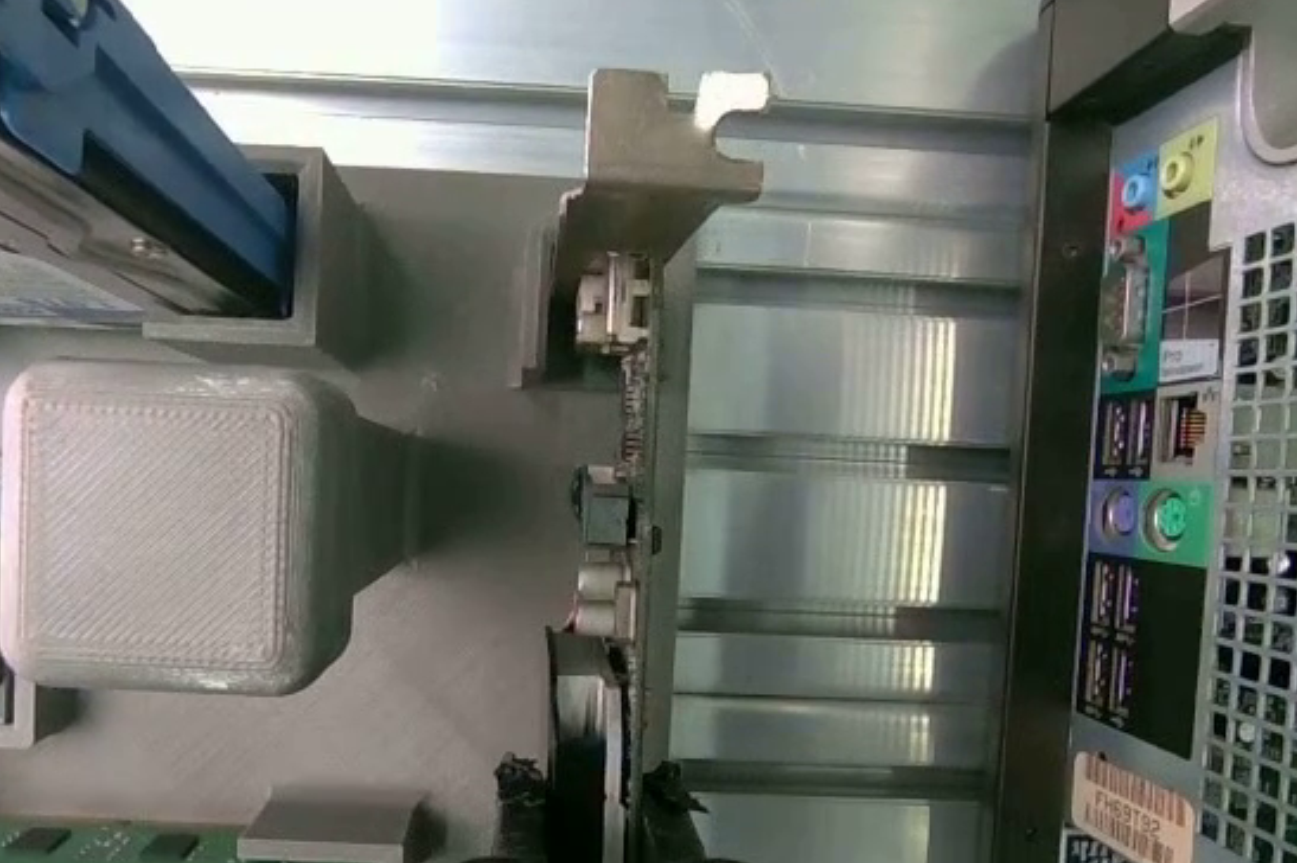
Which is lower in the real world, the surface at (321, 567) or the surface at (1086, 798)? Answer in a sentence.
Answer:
The one that's lower is the surface at (1086, 798).
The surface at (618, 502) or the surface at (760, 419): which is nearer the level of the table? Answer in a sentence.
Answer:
The one that's lower is the surface at (760, 419).
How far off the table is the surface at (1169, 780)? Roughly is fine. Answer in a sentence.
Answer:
The surface at (1169, 780) is 5 cm above the table.
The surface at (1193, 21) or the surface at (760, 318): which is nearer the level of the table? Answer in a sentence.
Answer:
The one that's lower is the surface at (760, 318).
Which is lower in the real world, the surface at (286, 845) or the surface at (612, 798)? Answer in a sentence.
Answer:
The one that's lower is the surface at (286, 845).
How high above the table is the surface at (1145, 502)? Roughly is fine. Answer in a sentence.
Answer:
Relative to the table, the height of the surface at (1145, 502) is 4 cm.
